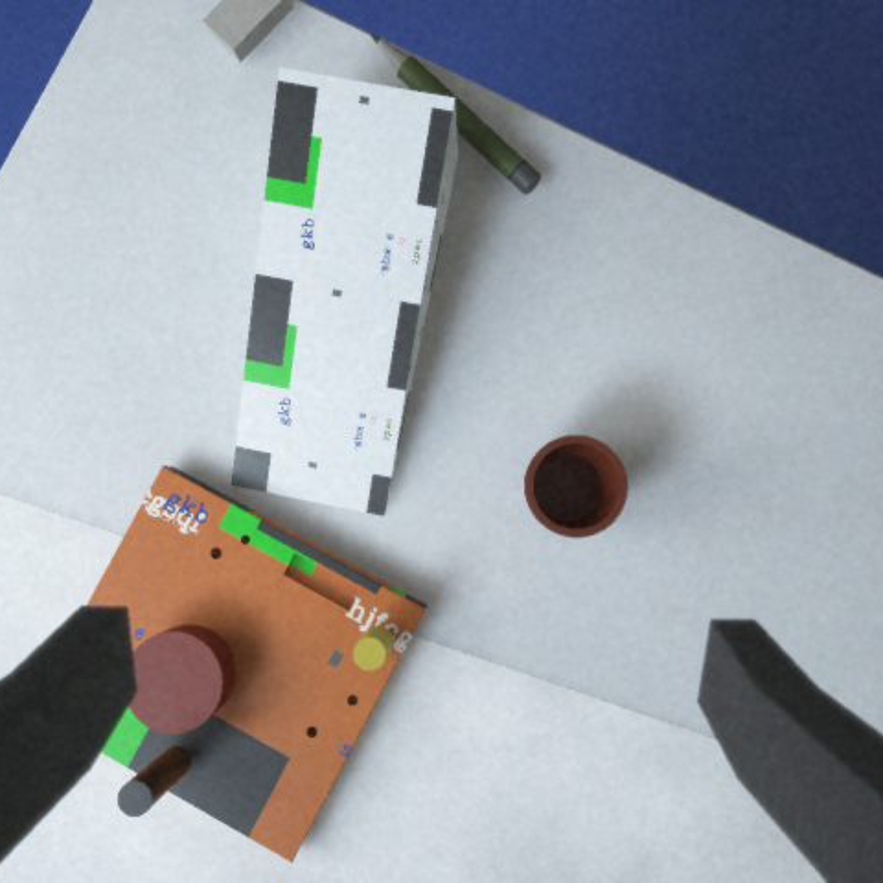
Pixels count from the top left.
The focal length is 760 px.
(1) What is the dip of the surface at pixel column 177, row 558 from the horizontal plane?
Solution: 0 deg
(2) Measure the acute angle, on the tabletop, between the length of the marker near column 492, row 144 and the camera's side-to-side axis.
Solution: 44 deg
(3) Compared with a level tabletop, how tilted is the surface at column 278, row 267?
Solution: 17 deg
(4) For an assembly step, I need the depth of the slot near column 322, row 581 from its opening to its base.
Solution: 0.004 m
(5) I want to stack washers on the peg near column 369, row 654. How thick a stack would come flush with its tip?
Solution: 0.026 m
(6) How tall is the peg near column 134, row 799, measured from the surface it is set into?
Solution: 0.039 m
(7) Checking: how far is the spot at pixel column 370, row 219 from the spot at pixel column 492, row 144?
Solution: 0.071 m
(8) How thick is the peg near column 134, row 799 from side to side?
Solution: 0.013 m
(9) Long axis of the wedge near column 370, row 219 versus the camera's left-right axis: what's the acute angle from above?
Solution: 79 deg
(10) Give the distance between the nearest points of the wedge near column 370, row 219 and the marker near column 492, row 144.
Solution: 0.006 m
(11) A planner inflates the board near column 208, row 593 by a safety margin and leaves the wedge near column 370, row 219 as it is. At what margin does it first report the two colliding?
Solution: 0.005 m
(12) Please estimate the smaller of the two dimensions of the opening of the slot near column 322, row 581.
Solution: 0.011 m
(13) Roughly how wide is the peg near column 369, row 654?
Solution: 0.013 m
